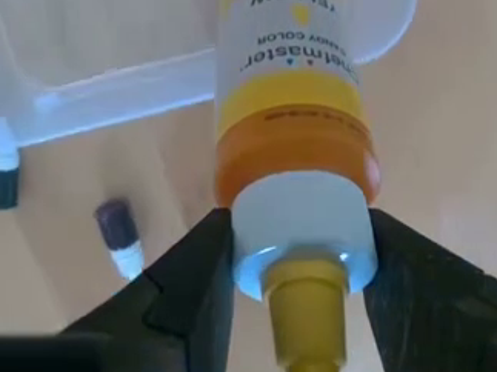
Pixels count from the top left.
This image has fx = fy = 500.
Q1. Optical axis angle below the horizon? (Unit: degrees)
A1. 69 degrees

